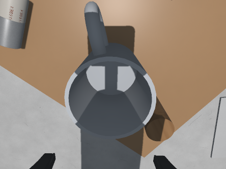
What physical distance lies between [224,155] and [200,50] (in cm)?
16.6

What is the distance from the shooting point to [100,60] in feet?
0.34

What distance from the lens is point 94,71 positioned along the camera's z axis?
0.19 meters

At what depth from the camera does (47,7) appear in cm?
17.2

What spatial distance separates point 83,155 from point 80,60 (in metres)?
0.15

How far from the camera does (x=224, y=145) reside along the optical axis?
0.23 meters

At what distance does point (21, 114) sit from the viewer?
8.66 inches

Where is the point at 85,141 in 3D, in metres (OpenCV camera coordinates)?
(-0.042, 0.088, 0.236)

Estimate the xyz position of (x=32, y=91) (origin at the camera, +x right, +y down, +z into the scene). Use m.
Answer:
(-0.108, 0.009, 0.208)

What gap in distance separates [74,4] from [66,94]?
0.355ft

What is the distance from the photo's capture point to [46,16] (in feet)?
0.57

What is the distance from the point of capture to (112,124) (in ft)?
0.46

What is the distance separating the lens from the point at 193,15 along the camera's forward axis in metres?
0.18

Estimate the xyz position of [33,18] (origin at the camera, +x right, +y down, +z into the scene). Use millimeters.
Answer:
(-88, -72, 176)

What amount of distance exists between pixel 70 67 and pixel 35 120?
0.328 feet

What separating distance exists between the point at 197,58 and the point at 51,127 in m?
0.21

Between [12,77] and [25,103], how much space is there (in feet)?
0.12

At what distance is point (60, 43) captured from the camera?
18.5 cm
